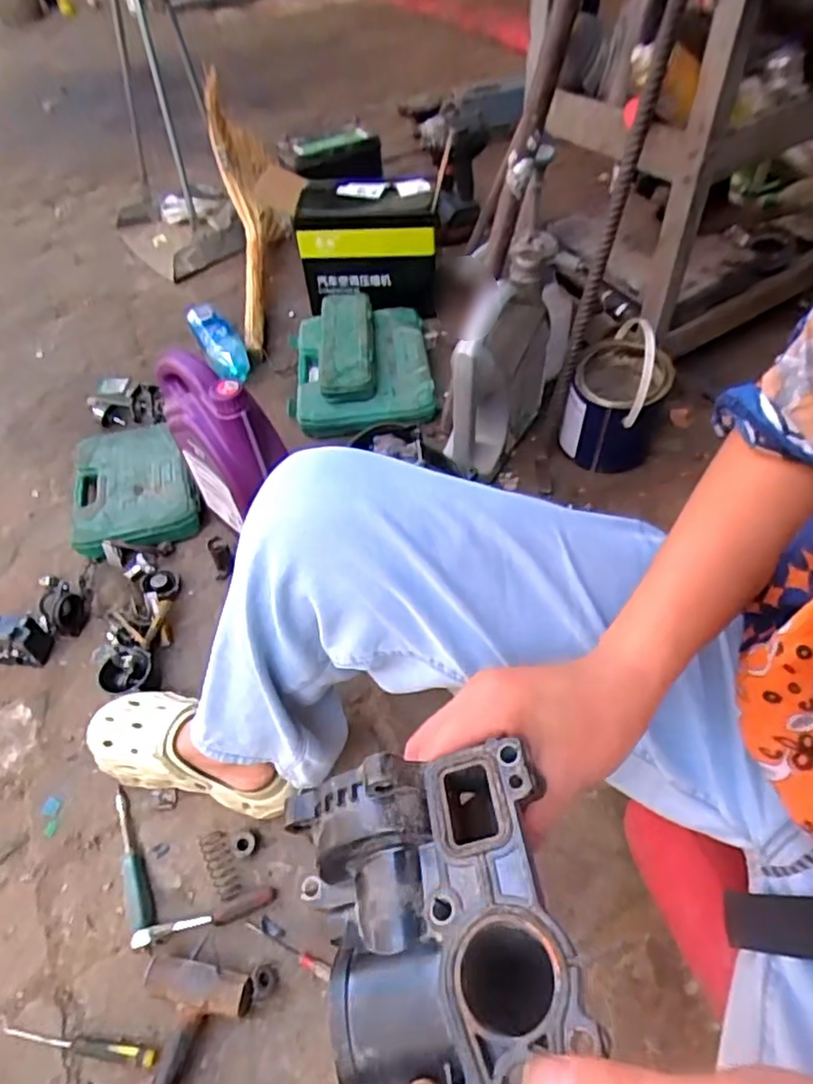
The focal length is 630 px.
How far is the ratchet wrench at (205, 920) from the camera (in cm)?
66.0
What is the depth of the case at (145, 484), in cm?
102.9
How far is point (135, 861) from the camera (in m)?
0.695
